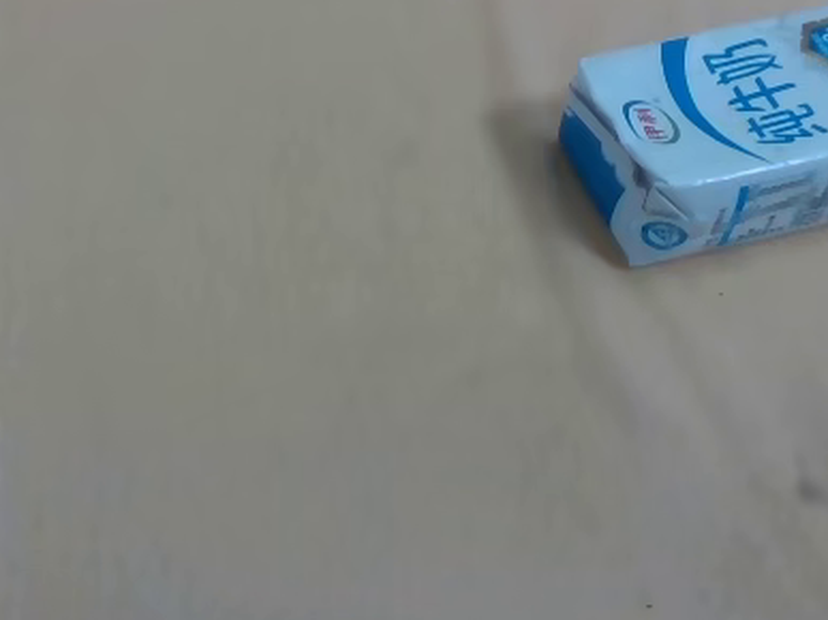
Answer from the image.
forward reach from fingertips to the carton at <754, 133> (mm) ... 305
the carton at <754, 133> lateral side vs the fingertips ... right
